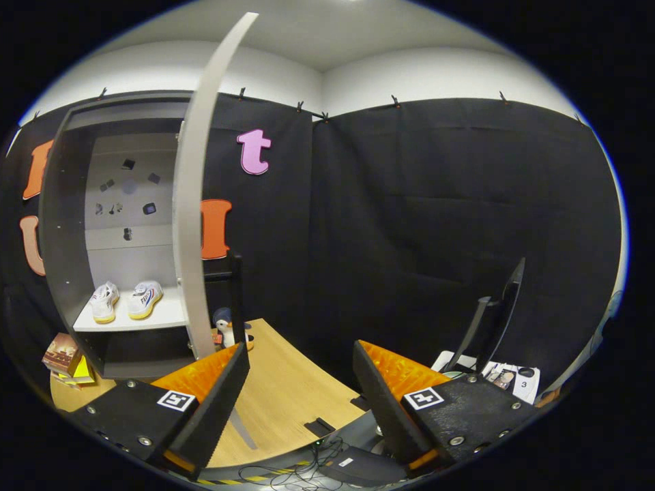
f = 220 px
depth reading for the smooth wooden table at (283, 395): 44.5 cm
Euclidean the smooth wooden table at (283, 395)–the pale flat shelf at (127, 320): 44.9 cm
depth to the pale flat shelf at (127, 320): 33.3 cm
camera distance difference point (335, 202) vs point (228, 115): 35.2 cm
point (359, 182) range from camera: 103.8 cm
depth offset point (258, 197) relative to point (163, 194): 39.3 cm
